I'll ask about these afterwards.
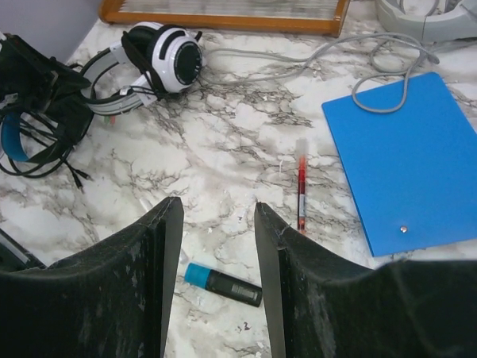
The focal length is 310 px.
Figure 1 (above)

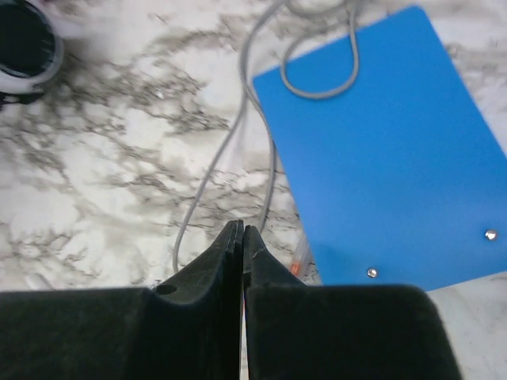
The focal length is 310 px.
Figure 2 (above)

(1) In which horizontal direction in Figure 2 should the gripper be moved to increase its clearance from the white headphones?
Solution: right
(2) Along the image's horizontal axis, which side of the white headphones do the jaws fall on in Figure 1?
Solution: right
